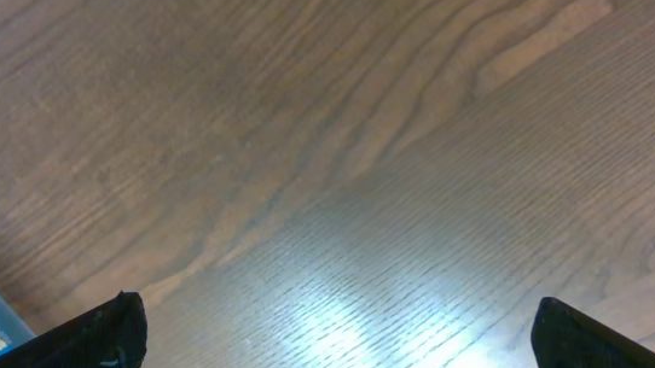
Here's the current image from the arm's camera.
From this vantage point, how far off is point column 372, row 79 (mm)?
262 mm

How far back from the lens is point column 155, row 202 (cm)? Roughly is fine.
29 cm

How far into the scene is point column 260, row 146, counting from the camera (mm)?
275 mm

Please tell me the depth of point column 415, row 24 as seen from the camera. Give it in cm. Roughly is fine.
25 cm

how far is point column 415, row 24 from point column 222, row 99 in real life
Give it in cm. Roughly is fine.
14 cm

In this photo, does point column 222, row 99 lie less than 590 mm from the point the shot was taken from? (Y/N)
Y

